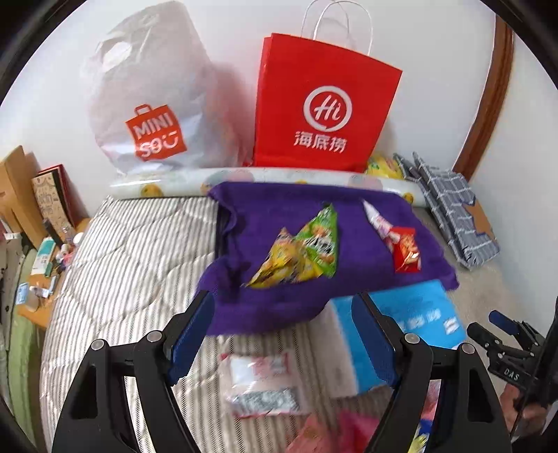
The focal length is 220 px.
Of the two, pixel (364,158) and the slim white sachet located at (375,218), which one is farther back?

pixel (364,158)

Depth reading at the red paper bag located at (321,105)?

roughly 12.1 inches

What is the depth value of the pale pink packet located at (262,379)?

roughly 5.9 inches

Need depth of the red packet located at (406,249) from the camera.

roughly 10.7 inches

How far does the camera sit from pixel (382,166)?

roughly 17.5 inches

